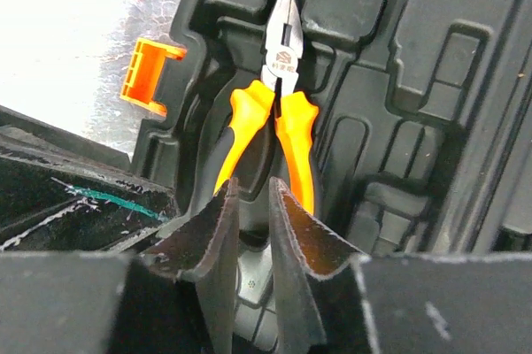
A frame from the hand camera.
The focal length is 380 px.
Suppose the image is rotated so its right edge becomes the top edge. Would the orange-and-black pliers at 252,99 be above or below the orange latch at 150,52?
above
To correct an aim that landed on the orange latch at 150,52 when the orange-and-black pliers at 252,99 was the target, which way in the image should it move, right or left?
right
